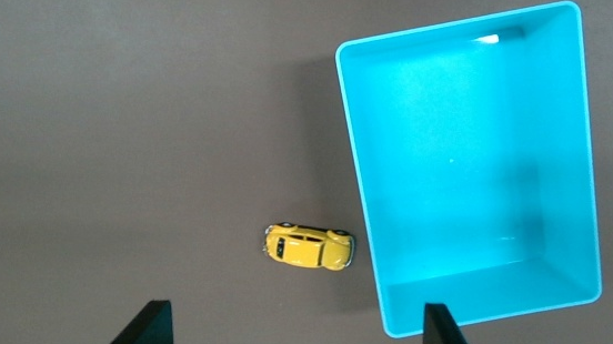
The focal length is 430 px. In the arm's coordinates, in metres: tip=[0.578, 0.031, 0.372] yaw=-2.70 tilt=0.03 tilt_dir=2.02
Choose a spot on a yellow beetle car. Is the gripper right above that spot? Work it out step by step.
Yellow beetle car: at (307, 246)
Spot straight below the gripper: (318, 161)
Offset right in the image ~ -0.014 m
Offset up in the image ~ -0.100 m
Image right, in the arm's axes = (cos(yaw), sin(yaw)) = (cos(-2.70), sin(-2.70)) = (-0.904, -0.427)
Image up, in the arm's axes = (-sin(yaw), cos(yaw)) = (0.427, -0.904)
Move = offset right * image right + offset up * image up = -0.014 * (-0.904, -0.427) + (-0.100) * (0.427, -0.904) = (-0.030, 0.096) m
New position = tip + move = (0.578, 0.031) + (-0.030, 0.096) = (0.548, 0.127) m
Distance to move = sqrt((-0.030)**2 + 0.096**2) = 0.101 m
Lined up (within 0.02 m)? 0.101 >= 0.02, so no
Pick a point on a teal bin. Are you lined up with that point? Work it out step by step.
Teal bin: at (466, 111)
Spot straight below the gripper: (318, 161)
Offset right in the image ~ 0.179 m
Offset up in the image ~ 0.060 m
Image right, in the arm's axes = (cos(yaw), sin(yaw)) = (cos(-2.70), sin(-2.70)) = (-0.904, -0.427)
Image up, in the arm's axes = (-sin(yaw), cos(yaw)) = (0.427, -0.904)
Move = offset right * image right + offset up * image up = 0.179 * (-0.904, -0.427) + 0.060 * (0.427, -0.904) = (-0.136, -0.131) m
New position = tip + move = (0.578, 0.031) + (-0.136, -0.131) = (0.442, -0.100) m
Distance to move = sqrt((-0.136)**2 + (-0.131)**2) = 0.189 m
Lined up (within 0.02 m)? 0.189 >= 0.02, so no
